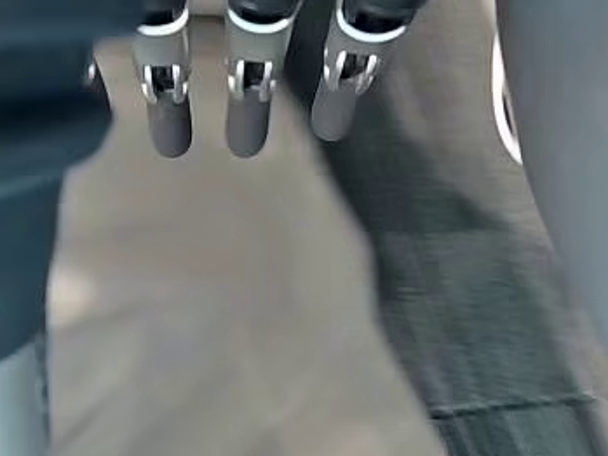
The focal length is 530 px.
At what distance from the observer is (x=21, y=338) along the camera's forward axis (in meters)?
0.062

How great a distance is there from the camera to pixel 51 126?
0.053 meters

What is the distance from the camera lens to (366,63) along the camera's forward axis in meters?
0.141

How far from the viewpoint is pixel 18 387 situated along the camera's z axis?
0.063 metres

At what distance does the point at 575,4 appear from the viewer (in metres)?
0.154

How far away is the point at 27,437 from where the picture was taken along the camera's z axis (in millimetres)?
66

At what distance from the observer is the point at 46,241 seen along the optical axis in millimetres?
62

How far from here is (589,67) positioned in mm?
152

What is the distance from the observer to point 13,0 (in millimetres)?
45
